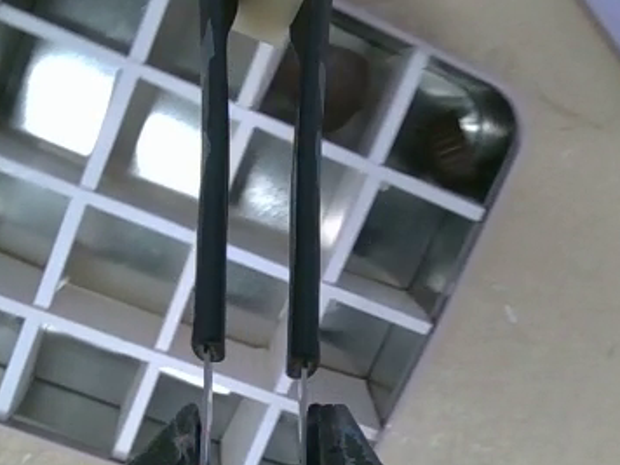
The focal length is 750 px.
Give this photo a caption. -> A gripper reaches over a metal tray split into compartments by pale dividers.
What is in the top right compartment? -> A small brown object
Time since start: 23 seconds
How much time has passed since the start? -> 23 seconds
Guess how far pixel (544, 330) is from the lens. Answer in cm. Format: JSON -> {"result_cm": 33.7}
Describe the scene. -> A metal tray with white dividers sits on a beige surface, seen from above. Two dark gripper fingers reach down over it. Most of the visible compartments look empty, but a couple near the top right hold brownish objects.
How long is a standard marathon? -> A standard marathon is about 42.2 kilometres long.
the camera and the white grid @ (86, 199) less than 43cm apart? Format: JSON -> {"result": true}
